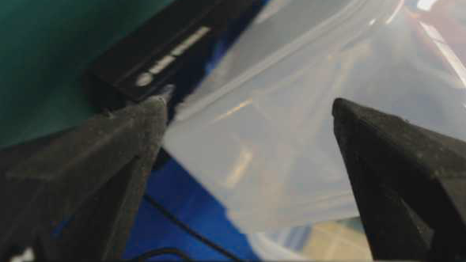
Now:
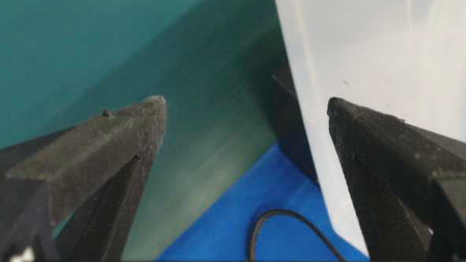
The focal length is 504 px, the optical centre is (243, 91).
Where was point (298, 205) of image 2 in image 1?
hidden
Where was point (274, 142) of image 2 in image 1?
hidden
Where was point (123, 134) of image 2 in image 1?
on the gripper
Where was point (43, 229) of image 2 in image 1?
on the gripper
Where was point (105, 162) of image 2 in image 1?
on the gripper
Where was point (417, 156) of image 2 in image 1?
on the gripper
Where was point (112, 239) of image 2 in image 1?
on the gripper
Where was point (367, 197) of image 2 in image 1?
on the gripper
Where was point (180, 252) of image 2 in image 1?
hidden
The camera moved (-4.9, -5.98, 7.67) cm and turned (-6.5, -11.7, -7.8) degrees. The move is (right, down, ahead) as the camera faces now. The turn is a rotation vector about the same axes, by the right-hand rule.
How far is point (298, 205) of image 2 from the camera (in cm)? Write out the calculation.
Match in image 1: hidden, so can't triangulate
Depth by eye ≈ 34.0 cm
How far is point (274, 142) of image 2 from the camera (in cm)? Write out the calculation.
Match in image 1: hidden, so can't triangulate
Depth by eye ≈ 36.5 cm
